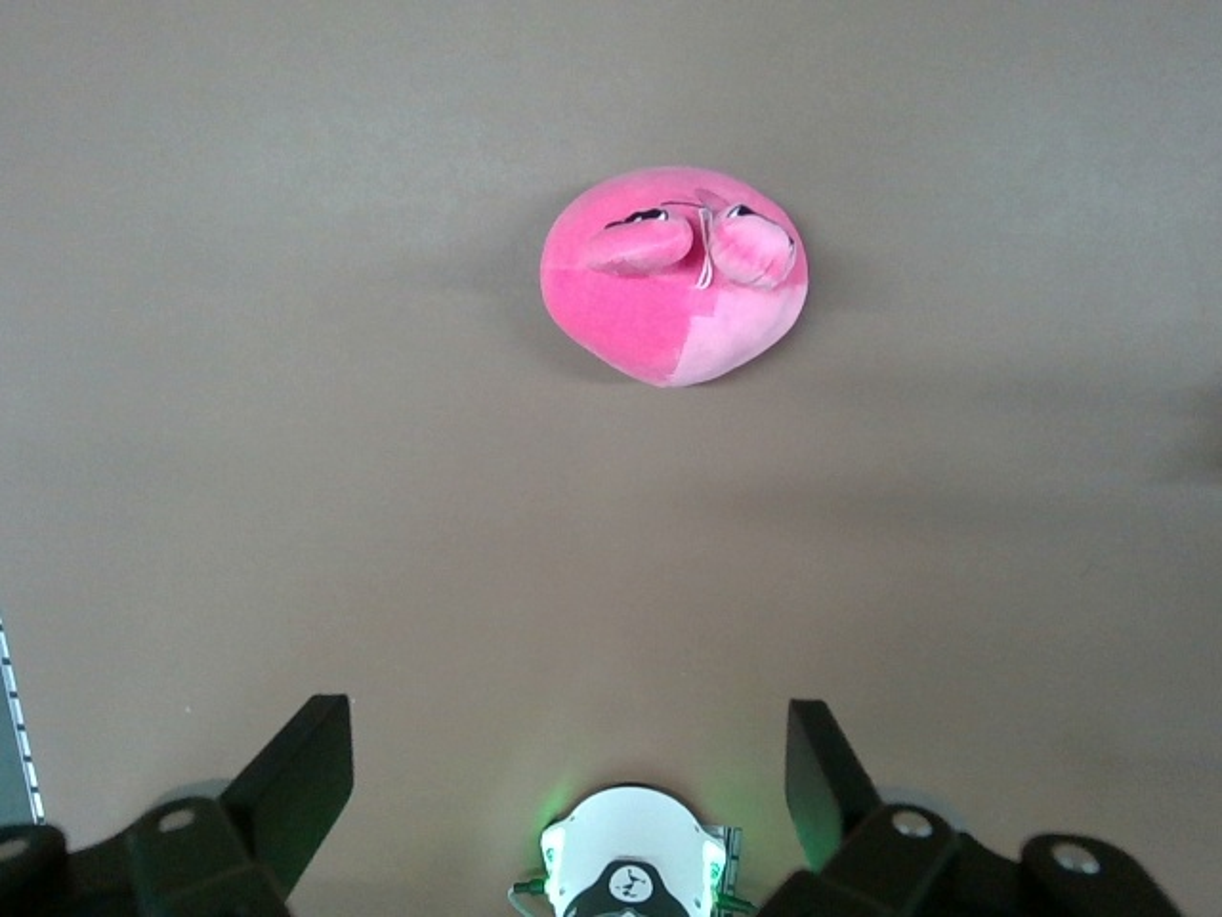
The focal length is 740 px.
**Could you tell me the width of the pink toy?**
about 6.6in

